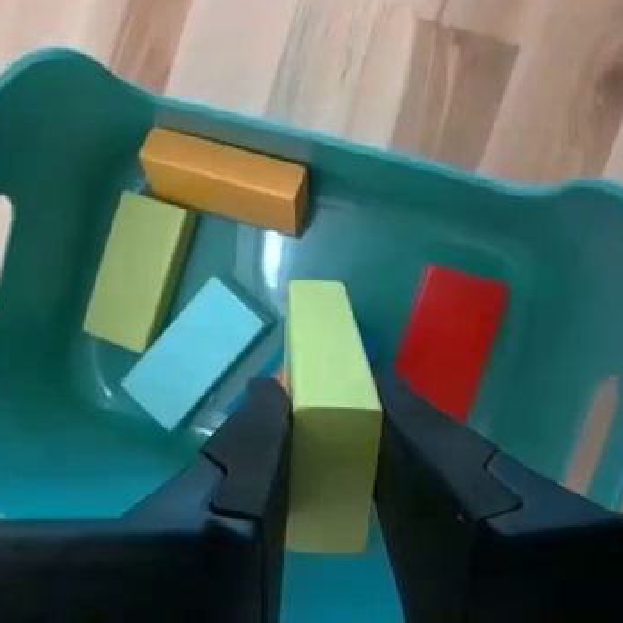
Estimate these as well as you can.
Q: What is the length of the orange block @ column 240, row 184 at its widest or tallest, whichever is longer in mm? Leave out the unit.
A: 63
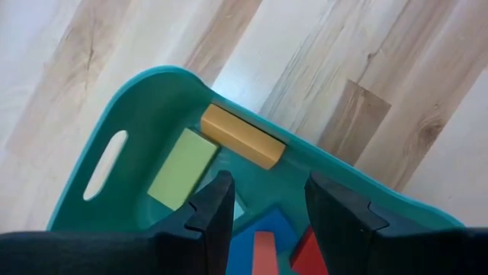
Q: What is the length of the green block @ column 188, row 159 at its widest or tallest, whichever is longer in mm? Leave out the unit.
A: 60
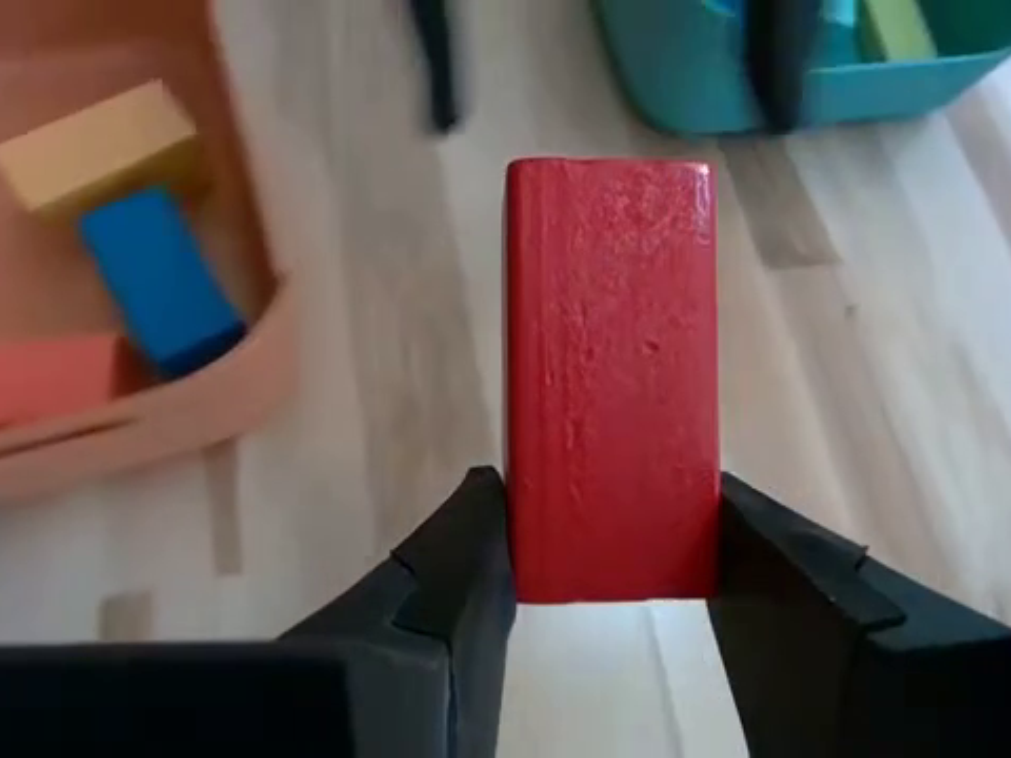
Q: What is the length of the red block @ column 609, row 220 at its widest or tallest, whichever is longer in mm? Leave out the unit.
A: 58
